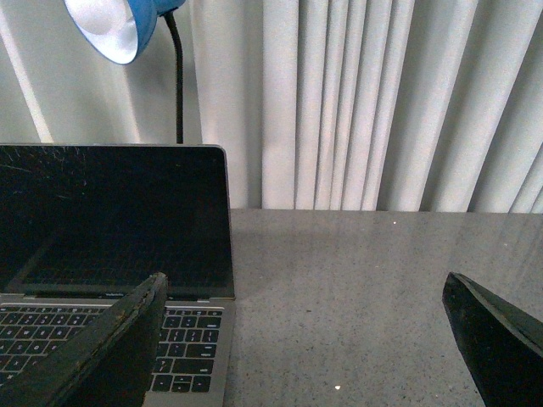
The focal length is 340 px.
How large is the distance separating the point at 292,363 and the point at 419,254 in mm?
279

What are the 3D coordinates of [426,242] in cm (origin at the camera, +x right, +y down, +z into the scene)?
(25.2, 5.6, 55.0)

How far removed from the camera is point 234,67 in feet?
1.655

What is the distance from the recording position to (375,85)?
499 mm

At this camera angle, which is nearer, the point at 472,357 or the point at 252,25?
the point at 472,357

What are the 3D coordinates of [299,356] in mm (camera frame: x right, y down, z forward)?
(31, 162, 367)

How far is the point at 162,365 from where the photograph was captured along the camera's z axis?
0.346 metres

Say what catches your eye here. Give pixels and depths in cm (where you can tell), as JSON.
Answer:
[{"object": "blue desk lamp", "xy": [114, 25], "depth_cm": 35.9}, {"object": "laptop", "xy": [111, 230]}]

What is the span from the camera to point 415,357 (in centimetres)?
36.6

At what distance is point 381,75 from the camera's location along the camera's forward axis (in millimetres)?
498

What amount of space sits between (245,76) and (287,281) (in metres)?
0.317

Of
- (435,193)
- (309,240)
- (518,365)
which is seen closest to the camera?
(518,365)

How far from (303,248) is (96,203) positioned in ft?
0.997

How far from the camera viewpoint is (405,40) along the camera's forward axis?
1.546 ft

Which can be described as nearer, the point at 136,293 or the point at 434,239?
the point at 136,293

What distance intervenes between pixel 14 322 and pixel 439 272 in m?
0.557

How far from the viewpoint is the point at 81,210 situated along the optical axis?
1.142 ft

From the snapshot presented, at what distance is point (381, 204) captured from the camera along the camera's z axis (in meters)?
0.661
